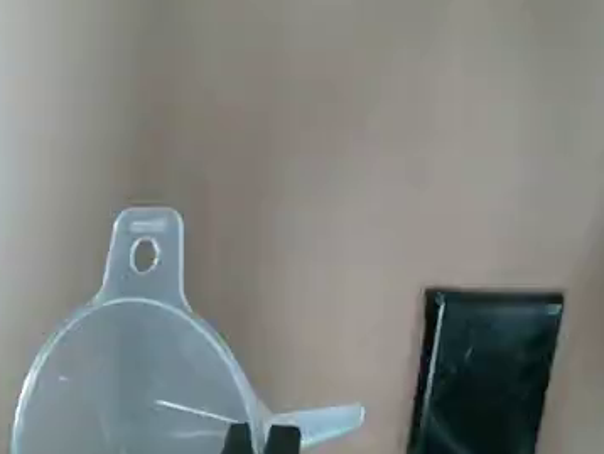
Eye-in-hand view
Measured from the camera, point (193,39) is 0.479 m away.
Measured from the camera, point (149,29) is 0.471 m away.
Measured from the camera, point (432,329) is 0.560 m away.
Measured from the camera, point (311,274) is 0.533 m away.
Measured from the camera, point (225,427) is 0.193 m away.
